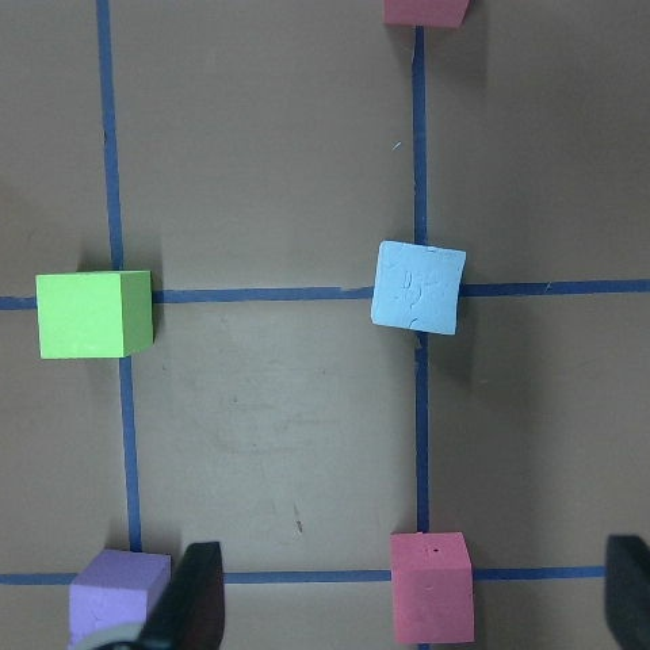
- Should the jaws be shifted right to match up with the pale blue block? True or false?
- true
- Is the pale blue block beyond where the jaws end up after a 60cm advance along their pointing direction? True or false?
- false
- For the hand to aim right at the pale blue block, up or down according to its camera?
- up
